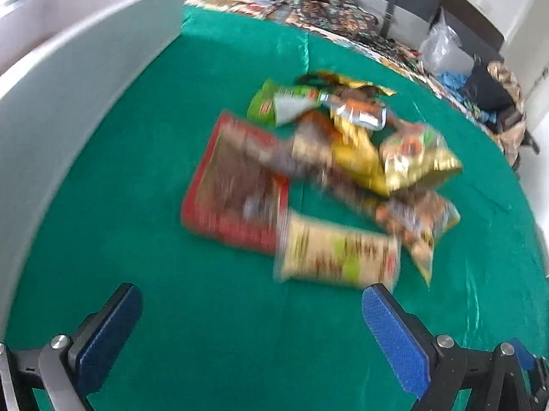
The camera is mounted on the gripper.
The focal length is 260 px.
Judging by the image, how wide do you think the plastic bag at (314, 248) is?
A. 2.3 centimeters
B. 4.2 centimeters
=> B
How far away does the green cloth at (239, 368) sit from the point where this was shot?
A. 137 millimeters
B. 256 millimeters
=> A
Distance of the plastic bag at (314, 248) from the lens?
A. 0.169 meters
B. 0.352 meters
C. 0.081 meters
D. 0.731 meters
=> A
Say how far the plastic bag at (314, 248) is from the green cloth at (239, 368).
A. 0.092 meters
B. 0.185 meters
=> A
